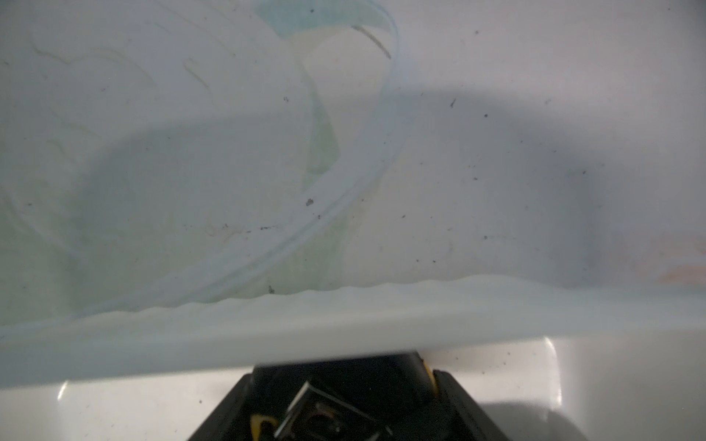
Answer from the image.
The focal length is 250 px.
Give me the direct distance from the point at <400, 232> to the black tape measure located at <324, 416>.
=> 6.3 centimeters
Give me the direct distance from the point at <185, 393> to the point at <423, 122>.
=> 14.3 centimeters
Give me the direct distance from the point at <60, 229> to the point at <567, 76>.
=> 20.7 centimeters
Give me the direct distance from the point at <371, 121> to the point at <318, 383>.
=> 8.6 centimeters
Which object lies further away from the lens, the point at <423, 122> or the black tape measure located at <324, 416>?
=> the point at <423, 122>
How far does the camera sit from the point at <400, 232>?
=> 9.9 centimeters
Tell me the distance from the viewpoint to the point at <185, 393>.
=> 10.6 centimeters
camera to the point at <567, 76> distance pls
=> 9.2 centimeters
